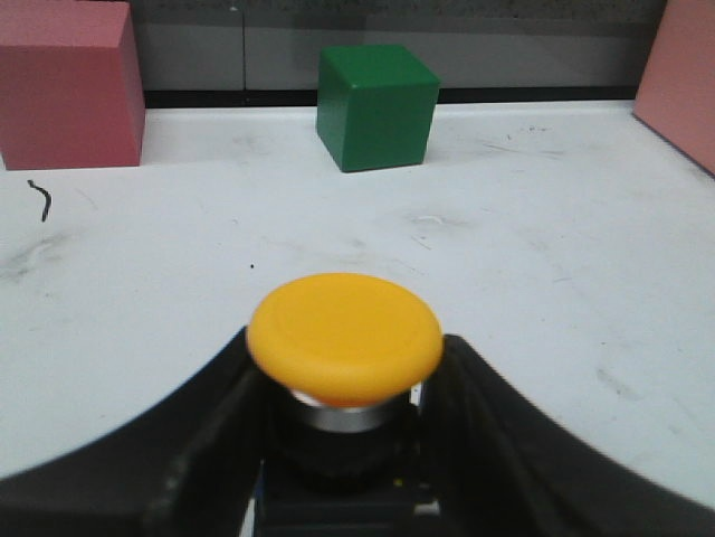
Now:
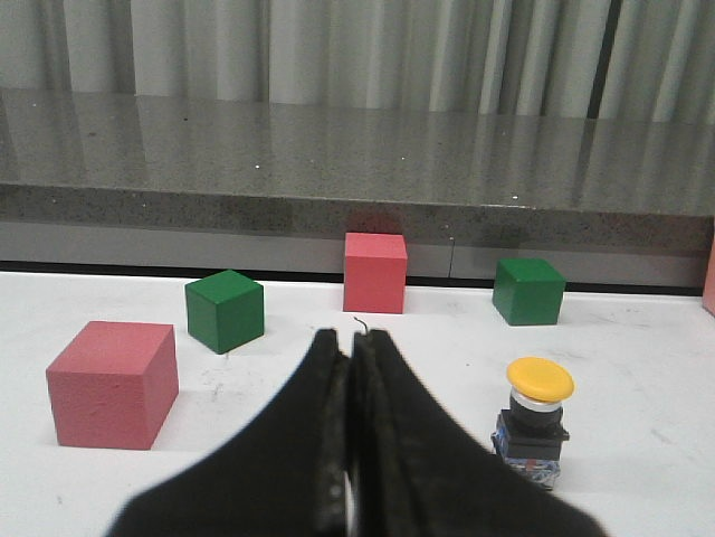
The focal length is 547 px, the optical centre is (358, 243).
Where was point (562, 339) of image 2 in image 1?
[432, 191]
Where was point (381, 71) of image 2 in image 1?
out of view
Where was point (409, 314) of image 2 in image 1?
[154, 166]
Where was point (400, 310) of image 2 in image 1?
[134, 158]
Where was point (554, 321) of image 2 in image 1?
[419, 158]
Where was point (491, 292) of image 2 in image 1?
[314, 113]
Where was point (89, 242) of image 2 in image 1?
out of view
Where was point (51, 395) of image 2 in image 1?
out of view
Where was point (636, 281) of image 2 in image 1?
[542, 80]
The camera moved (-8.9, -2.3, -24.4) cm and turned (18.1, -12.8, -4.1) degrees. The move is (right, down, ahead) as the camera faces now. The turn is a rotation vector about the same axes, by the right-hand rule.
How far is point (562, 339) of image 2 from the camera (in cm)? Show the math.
Match in image 1: (432, 191)
Lens distortion: small
Corrected for the turn = (432, 191) rotated by (-18.1, 12.8, 4.1) degrees = (564, 379)
Parallax in y = 379 - 339 = 40 px
Pixels from centre = 379 - 243 = 136 px
Depth = (focal length × move down - pixels from centre × move ahead) / parallax = (547 × (-2.3) - 136 × (-24.4)) / 40 = (-1258.1 - (-3318.4)) / 40 = 2060.3 / 40 = 51.5 cm
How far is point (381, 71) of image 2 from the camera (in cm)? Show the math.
Match in image 1: out of view, so can't triangulate
Depth ≈ 109.8 cm
